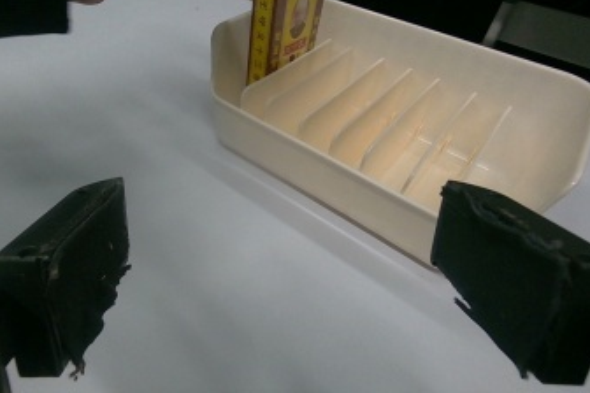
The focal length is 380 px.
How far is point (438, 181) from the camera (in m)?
0.300
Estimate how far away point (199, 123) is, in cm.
34.6
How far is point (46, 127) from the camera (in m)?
0.332
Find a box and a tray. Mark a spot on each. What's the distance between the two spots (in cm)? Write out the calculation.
Box: pixel (285, 20), depth ~ 27.8 cm
Tray: pixel (327, 169), depth ~ 24.8 cm
Difference across the image ~ 11.2 cm
Depth difference = 27.8 - 24.8 = 3.0 cm
Total distance = sqrt(difference across the image**2 + depth difference**2) = sqrt(11.2**2 + 3.0**2) = 11.6 cm
